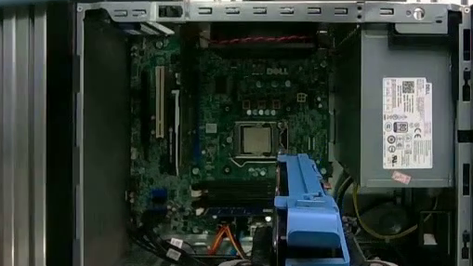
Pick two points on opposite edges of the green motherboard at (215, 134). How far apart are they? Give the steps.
Physical size ≈ 24.2 cm
Opposite edges: (131, 134), (328, 135)
Apparent size = sqrt((328 - 131)^2 + (135 - 134)^2) = 197 px
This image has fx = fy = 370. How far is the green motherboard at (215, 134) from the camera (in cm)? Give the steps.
Distance from the camera = focal length * physical size / apparent size = 370 * 24.2 / 197 = 45.5 cm
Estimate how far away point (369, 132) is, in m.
0.313
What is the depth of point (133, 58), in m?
0.450
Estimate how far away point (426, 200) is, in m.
0.399
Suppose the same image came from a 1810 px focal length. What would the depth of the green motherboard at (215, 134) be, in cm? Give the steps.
Distance from the camera = focal length * physical size / apparent size = 1810 * 24.2 / 197 = 222.3 cm
